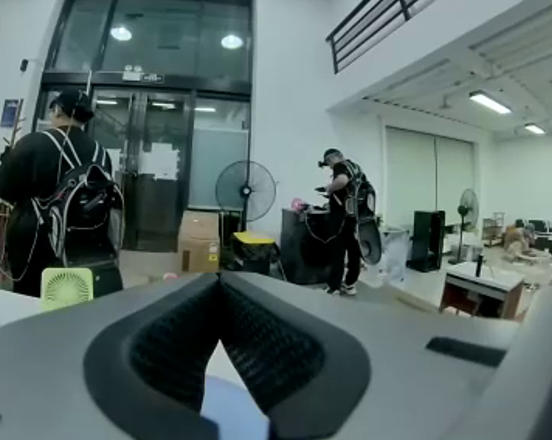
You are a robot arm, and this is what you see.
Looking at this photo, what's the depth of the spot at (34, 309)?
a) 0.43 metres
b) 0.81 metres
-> a)
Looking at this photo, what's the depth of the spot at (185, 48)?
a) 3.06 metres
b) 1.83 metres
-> a)
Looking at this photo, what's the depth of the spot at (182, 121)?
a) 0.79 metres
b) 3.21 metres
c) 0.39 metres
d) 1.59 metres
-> b)
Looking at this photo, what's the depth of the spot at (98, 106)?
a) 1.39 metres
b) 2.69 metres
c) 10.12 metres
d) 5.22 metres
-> b)
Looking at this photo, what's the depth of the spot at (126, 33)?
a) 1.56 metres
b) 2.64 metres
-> b)
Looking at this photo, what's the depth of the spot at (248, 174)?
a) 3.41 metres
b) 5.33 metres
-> a)
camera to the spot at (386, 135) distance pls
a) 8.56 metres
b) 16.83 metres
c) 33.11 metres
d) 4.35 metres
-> d)
